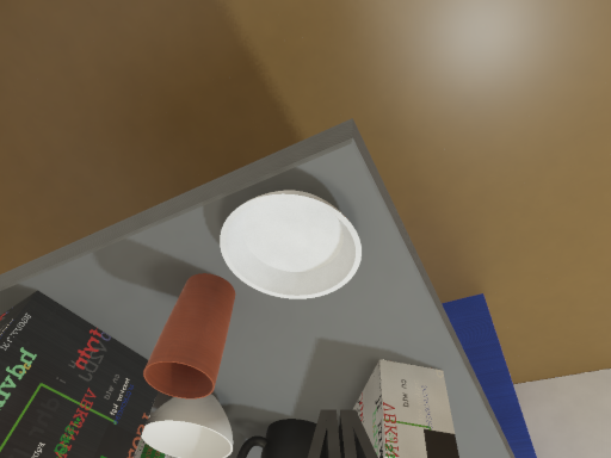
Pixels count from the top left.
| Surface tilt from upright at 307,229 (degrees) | 90 deg |
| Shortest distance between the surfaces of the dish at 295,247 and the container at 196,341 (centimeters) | 2.9 centimeters |
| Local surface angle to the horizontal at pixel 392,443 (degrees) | 90 deg |
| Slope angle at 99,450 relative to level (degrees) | 90 deg |
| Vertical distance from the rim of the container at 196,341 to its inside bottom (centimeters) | 7.4 centimeters |
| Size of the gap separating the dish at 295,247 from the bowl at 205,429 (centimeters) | 17.9 centimeters |
